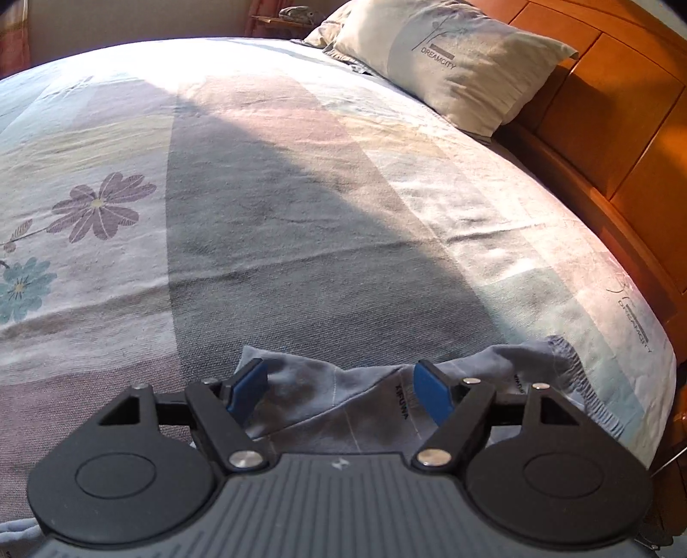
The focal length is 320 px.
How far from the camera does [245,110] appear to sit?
39.8 centimetres

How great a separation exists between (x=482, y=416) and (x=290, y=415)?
0.358 feet

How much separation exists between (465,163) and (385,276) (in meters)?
0.35

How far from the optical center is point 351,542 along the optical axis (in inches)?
1.45

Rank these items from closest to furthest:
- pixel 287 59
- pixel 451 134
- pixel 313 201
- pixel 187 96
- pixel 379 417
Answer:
pixel 379 417 < pixel 313 201 < pixel 187 96 < pixel 451 134 < pixel 287 59

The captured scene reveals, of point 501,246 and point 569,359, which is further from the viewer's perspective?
point 501,246

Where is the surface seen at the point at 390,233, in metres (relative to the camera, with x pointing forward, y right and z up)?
(0.295, 0.047, 0.053)

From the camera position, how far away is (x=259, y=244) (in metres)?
0.24

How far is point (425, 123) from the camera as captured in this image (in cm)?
56.5

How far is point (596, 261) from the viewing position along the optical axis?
417 mm

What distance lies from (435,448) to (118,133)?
453mm

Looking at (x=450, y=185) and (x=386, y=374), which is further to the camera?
(x=450, y=185)

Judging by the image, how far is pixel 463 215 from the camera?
0.36 meters

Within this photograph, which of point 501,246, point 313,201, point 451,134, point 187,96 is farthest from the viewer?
point 451,134

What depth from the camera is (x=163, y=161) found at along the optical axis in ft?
0.92

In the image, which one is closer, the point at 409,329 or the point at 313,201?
the point at 409,329

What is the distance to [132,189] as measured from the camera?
248 mm

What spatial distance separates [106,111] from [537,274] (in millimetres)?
638

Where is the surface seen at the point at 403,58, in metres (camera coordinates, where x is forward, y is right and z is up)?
(0.648, 0.161, 0.589)

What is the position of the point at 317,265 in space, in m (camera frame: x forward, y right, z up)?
(0.243, -0.018, 0.018)

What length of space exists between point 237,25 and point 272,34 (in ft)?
1.29

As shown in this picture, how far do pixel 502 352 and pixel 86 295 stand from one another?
30.9 cm

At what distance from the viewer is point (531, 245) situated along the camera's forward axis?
0.37 m
